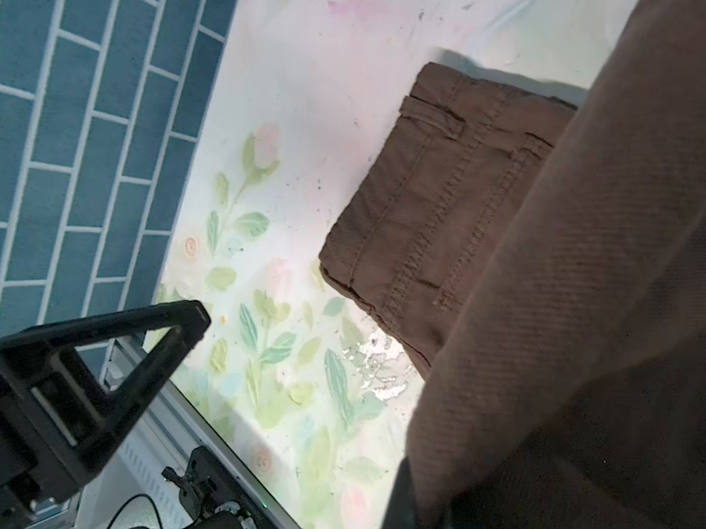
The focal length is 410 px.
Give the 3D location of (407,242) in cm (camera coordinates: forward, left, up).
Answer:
(30.3, -4.3, 1.5)

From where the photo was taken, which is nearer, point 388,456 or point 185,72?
point 388,456

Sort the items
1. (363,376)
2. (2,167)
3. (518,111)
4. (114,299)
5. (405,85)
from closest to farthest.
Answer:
(518,111)
(405,85)
(363,376)
(2,167)
(114,299)

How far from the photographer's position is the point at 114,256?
554 mm

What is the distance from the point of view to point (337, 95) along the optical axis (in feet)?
1.268

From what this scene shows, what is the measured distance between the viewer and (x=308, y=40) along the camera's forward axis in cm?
41.0

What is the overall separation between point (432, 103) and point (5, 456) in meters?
0.283

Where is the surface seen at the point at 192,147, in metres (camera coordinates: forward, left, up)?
(0.551, 0.194, 0.137)

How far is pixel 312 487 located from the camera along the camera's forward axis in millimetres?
406

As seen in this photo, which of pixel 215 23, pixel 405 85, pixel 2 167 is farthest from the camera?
pixel 215 23

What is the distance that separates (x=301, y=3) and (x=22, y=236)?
35.8 cm

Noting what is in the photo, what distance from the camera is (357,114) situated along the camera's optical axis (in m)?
0.371

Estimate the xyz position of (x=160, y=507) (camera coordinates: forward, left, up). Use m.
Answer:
(0.550, 0.221, -0.268)

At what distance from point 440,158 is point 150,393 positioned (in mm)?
220

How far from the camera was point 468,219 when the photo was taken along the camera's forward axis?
0.906 feet

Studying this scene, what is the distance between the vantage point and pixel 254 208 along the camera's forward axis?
0.457 meters

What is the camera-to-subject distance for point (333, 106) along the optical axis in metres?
0.389

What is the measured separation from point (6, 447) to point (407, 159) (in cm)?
25.2

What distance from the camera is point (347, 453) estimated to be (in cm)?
38.0

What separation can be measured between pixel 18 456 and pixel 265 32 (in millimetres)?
400

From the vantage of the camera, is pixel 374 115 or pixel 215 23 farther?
pixel 215 23

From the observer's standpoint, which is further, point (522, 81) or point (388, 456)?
point (388, 456)

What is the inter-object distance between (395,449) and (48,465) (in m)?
0.233
